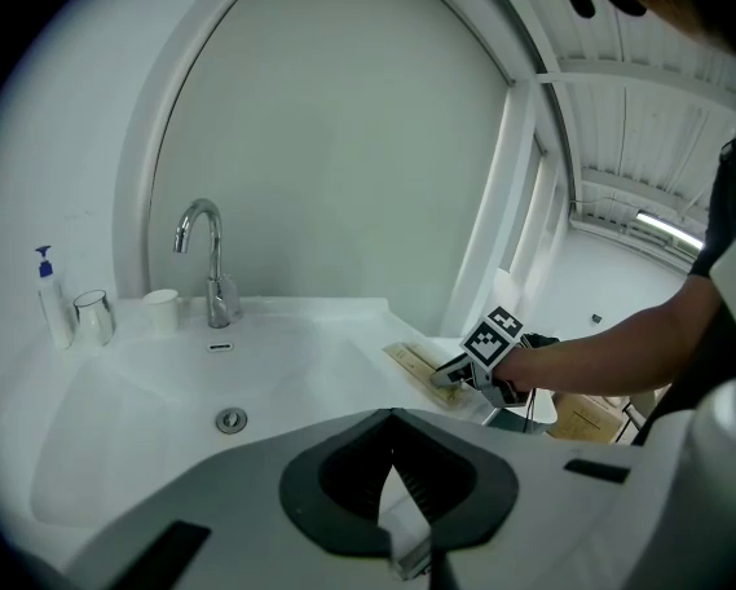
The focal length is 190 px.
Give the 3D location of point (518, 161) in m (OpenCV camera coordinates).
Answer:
(0.962, -0.915, 0.943)

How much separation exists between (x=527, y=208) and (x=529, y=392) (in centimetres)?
224.9

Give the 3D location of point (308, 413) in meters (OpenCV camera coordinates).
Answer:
(-0.137, 0.261, 0.385)

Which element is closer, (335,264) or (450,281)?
(335,264)

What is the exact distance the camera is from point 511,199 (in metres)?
1.046

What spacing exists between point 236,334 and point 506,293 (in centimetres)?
235.1

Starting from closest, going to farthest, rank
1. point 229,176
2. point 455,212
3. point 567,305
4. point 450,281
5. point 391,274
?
point 229,176 → point 391,274 → point 455,212 → point 450,281 → point 567,305

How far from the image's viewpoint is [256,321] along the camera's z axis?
1.472ft

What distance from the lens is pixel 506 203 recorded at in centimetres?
103.4

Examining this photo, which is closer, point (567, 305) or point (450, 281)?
point (450, 281)

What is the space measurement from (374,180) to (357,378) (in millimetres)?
711

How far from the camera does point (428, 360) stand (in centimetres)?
45.7

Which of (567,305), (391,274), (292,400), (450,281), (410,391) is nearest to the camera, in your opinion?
(410,391)

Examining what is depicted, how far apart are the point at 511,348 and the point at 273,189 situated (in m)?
0.723

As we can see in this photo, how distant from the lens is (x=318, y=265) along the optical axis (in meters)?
0.728

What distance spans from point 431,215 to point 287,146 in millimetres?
724

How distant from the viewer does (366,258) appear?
83.7 cm

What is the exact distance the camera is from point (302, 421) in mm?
365

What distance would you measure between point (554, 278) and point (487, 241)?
318.4 centimetres

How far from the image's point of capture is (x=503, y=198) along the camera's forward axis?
104.3 centimetres

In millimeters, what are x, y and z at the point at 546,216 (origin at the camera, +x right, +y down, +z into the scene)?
(1844, -870, 1511)

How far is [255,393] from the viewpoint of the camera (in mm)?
390

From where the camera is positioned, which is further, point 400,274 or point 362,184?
point 400,274
